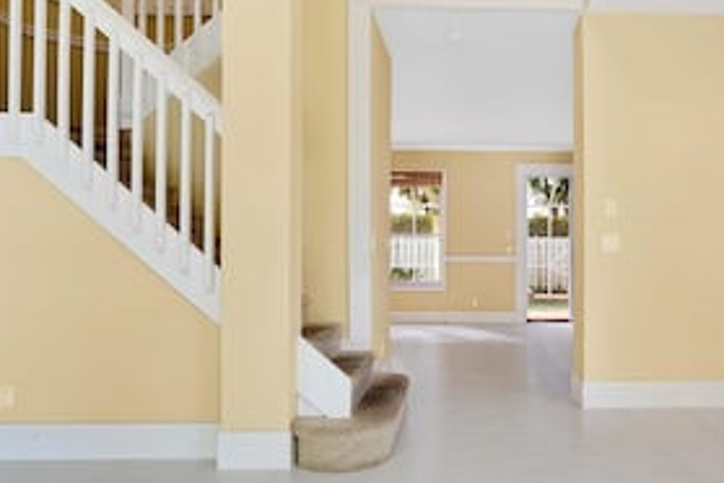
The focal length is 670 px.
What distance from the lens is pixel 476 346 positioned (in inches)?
290

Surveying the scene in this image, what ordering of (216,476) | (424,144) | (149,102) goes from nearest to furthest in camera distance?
(216,476)
(149,102)
(424,144)

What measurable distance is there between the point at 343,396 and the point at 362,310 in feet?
4.12

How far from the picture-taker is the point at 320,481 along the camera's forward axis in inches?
124

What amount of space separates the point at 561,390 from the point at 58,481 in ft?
10.7

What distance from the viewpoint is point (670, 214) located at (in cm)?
422

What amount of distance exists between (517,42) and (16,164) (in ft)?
11.0

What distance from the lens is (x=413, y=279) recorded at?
33.4ft

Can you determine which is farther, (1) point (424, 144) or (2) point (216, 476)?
(1) point (424, 144)

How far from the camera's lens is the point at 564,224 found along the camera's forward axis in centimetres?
1141

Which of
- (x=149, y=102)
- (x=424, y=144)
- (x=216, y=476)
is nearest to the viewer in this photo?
(x=216, y=476)

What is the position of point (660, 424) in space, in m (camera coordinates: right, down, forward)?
(1.82, 1.11, 3.79)

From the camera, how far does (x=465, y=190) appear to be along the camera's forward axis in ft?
32.9

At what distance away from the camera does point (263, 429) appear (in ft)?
11.1

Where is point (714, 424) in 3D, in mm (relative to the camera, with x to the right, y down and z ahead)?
(2138, 1105, 3715)

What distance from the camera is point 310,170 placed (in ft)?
15.6

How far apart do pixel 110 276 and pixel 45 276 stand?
1.05 feet

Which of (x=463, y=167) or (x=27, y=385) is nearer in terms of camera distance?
(x=27, y=385)

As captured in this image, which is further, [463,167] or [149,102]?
[463,167]

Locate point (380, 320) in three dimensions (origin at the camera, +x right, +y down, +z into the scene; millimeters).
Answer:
(198, 611, 5260)

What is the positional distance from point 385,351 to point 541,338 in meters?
3.23

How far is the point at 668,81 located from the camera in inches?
166

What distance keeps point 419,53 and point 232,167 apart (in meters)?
2.66
